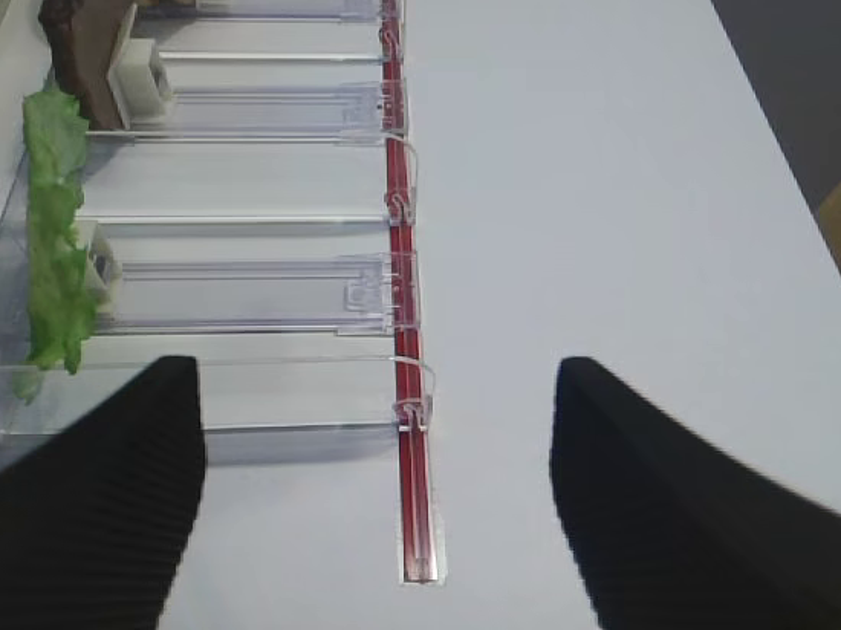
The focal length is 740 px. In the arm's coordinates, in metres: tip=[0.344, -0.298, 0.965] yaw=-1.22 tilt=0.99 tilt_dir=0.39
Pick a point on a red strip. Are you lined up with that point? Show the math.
Red strip: pixel (415, 477)
Where the gripper would land if lowered straight down: (399, 592)
Error right in the picture ~ 0.006 m
Error up in the picture ~ 0.039 m
Picture right, in the arm's axes = (cos(yaw), sin(yaw)) = (cos(-1.22), sin(-1.22)) = (0.344, -0.939)
Picture up, in the arm's axes = (-sin(yaw), cos(yaw)) = (0.939, 0.344)
Move = error right * picture right + error up * picture up = 0.006 * (0.344, -0.939) + 0.039 * (0.939, 0.344) = (0.039, 0.008) m
Target = tip + move = (0.344, -0.298) + (0.039, 0.008) = (0.383, -0.290) m
Length of the move = sqrt(0.039**2 + 0.008**2) = 0.040 m
Lined up (within 0.02 m)? 0.040 >= 0.02, so no
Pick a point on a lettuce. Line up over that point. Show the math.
Lettuce: pixel (61, 302)
Where the gripper would land if lowered straight down: (399, 592)
Error right in the picture ~ -0.110 m
Error up in the picture ~ 0.075 m
Picture right, in the arm's axes = (cos(yaw), sin(yaw)) = (cos(-1.22), sin(-1.22)) = (0.344, -0.939)
Picture up, in the arm's axes = (-sin(yaw), cos(yaw)) = (0.939, 0.344)
Move = error right * picture right + error up * picture up = -0.110 * (0.344, -0.939) + 0.075 * (0.939, 0.344) = (0.033, 0.129) m
Target = tip + move = (0.344, -0.298) + (0.033, 0.129) = (0.377, -0.169) m
Length of the move = sqrt(0.033**2 + 0.129**2) = 0.133 m
Already lined up (within 0.02 m)? 0.133 >= 0.02, so no
